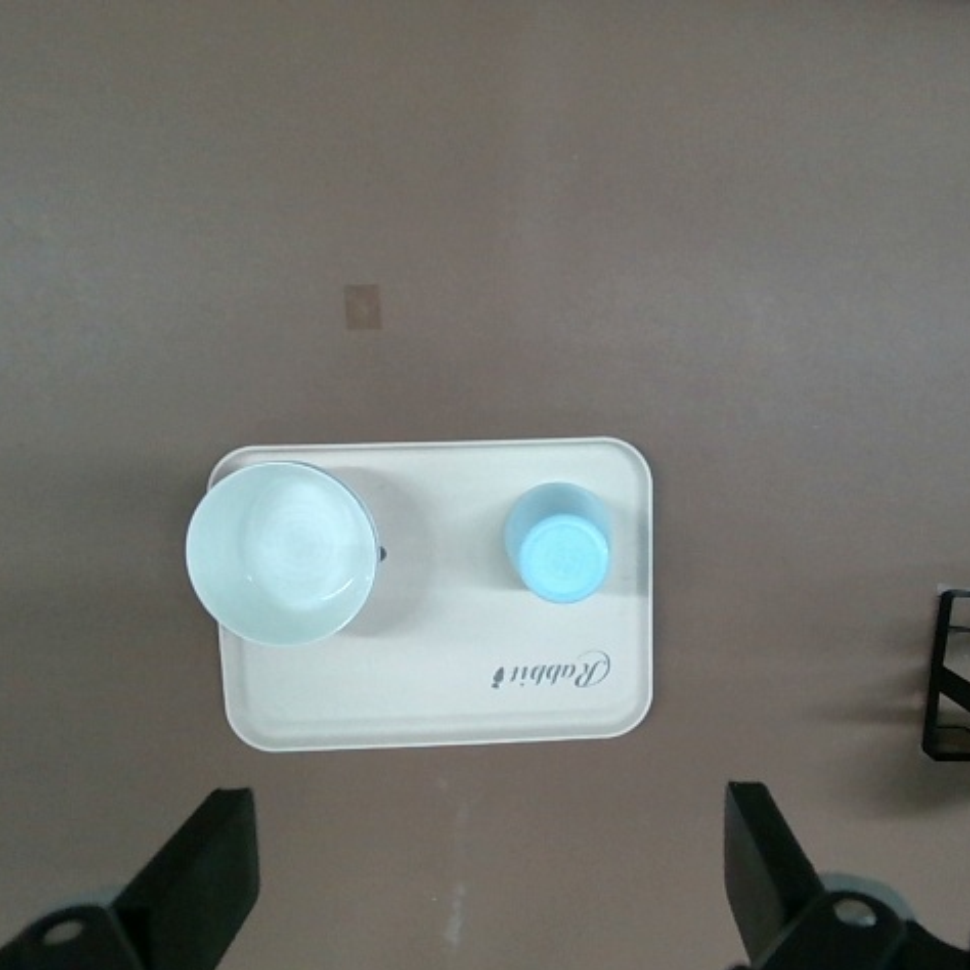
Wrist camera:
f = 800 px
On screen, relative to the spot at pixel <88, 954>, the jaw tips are higher.
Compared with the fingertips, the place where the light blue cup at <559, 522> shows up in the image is higher.
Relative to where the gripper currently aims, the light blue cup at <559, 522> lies 1.9cm right and 2.1cm up.
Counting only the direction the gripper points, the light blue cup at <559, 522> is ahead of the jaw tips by 31.5cm.
